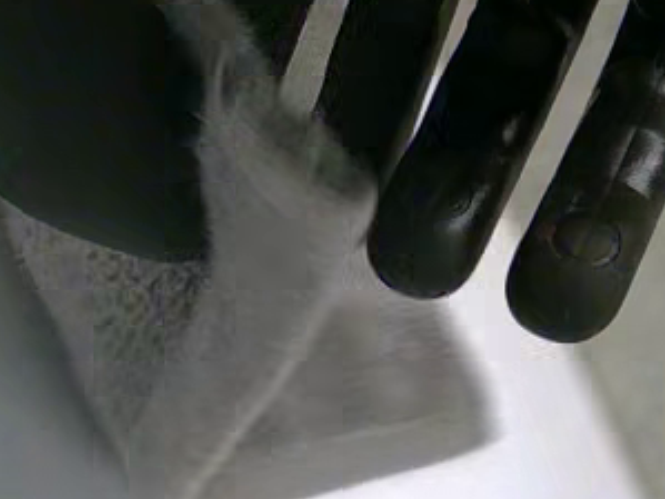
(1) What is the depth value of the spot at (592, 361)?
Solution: Looks like 65 centimeters.
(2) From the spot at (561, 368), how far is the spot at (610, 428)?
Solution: Looks like 7 centimeters.
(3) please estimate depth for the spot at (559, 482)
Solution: Maybe 50 centimeters.
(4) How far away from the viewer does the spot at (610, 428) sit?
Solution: Approximately 64 centimeters.
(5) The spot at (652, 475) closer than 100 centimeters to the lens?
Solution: yes
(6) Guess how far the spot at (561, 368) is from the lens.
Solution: 62 centimeters or so.
